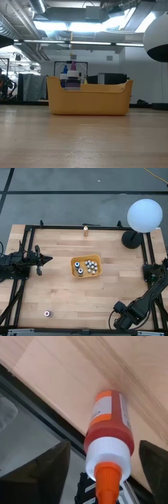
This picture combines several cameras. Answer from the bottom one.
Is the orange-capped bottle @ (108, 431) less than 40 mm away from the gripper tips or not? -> Yes.
